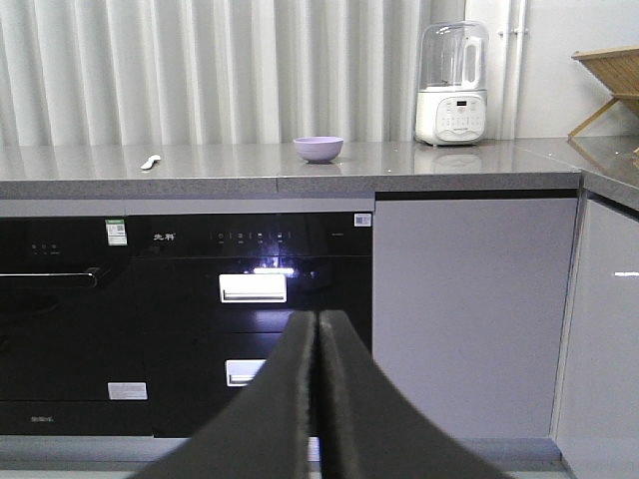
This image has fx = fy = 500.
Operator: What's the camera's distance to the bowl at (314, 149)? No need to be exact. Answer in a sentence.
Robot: Looking through the camera, the bowl at (314, 149) is about 124 centimeters away.
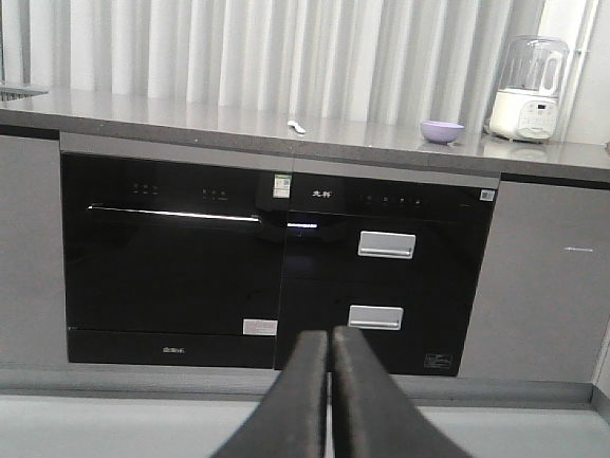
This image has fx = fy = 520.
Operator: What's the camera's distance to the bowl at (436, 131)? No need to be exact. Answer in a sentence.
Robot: Looking through the camera, the bowl at (436, 131) is about 155 centimeters away.
